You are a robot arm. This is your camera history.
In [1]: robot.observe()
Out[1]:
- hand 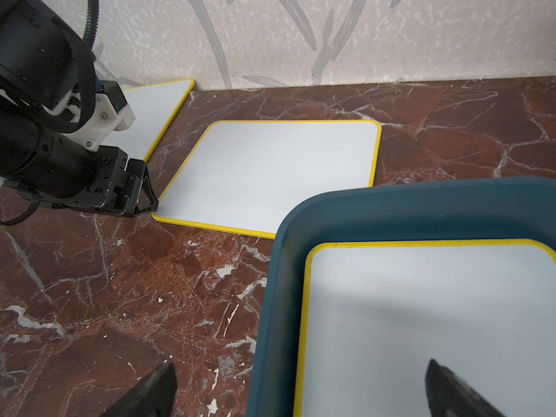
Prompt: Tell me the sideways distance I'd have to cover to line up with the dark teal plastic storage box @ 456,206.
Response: Right 5.4 inches.

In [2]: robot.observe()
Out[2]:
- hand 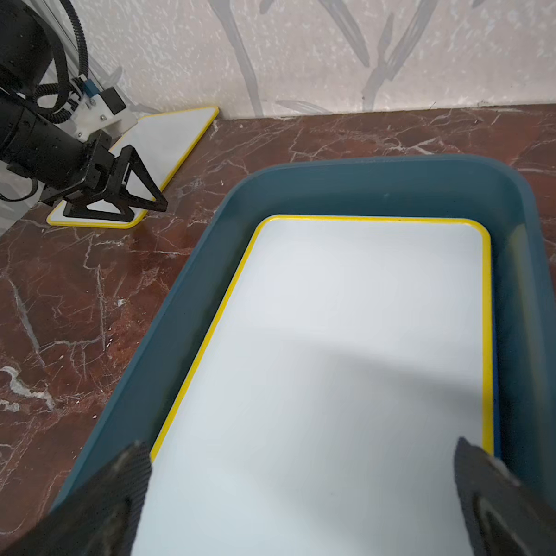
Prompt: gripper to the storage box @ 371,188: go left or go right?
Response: Right.

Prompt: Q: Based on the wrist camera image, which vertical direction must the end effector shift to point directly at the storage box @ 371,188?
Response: Up.

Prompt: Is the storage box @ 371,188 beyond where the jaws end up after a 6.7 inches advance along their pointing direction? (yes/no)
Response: Yes.

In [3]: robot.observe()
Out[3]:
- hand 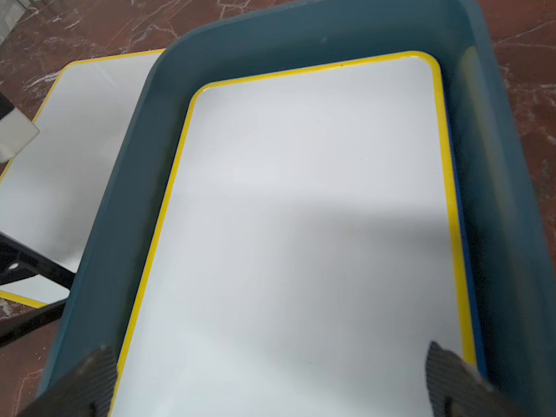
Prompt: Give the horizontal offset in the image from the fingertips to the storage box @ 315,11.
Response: Right 1.4 inches.

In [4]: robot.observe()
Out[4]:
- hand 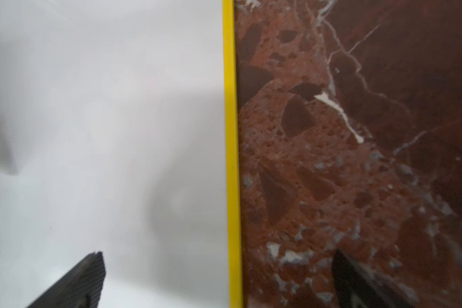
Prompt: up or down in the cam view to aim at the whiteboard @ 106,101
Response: Up.

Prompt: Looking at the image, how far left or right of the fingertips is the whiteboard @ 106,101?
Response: Left 2.7 inches.

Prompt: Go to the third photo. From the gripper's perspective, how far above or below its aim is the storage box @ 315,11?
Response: Up 3.4 inches.

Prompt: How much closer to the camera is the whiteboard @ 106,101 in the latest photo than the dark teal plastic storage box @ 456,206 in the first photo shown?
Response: 3.2 inches.

